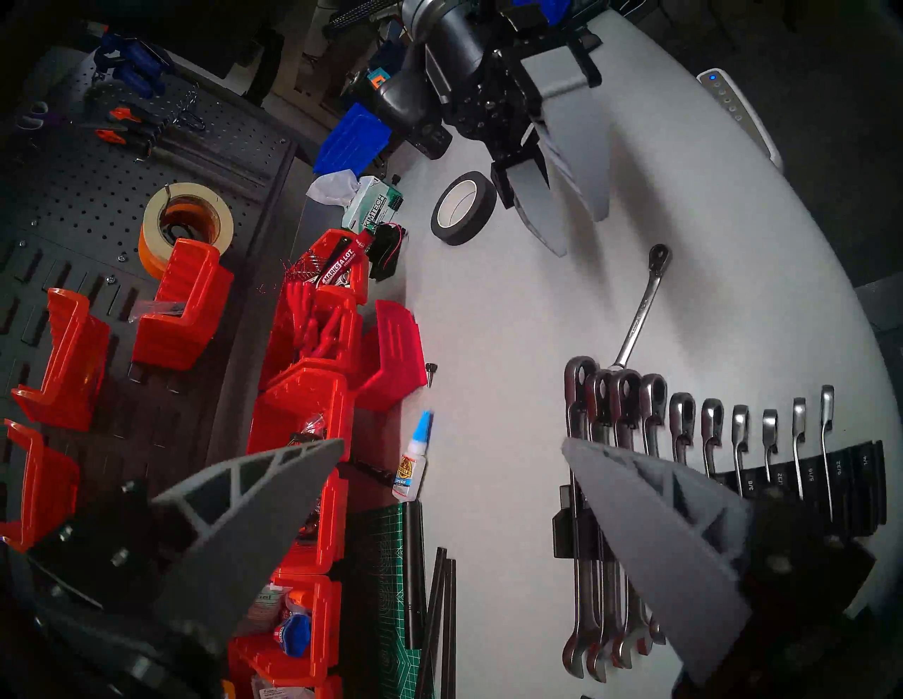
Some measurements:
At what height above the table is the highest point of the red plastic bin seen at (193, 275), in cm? Approx. 31.1 cm.
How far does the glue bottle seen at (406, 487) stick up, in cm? Approx. 2.1 cm.
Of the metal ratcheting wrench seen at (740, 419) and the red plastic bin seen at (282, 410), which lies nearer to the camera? The metal ratcheting wrench.
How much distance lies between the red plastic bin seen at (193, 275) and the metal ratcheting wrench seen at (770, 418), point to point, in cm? Approx. 55.4 cm.
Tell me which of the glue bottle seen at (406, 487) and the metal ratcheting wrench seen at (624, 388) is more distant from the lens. The glue bottle.
